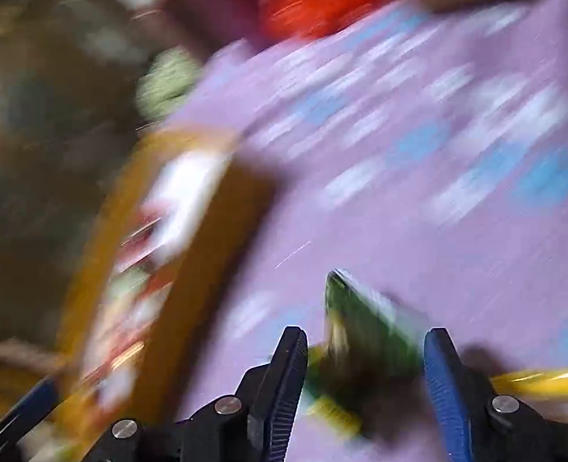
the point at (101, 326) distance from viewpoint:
404 mm
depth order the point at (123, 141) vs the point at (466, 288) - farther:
the point at (123, 141)
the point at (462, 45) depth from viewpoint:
169 mm
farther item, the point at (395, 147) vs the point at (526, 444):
the point at (395, 147)
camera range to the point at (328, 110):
236 mm
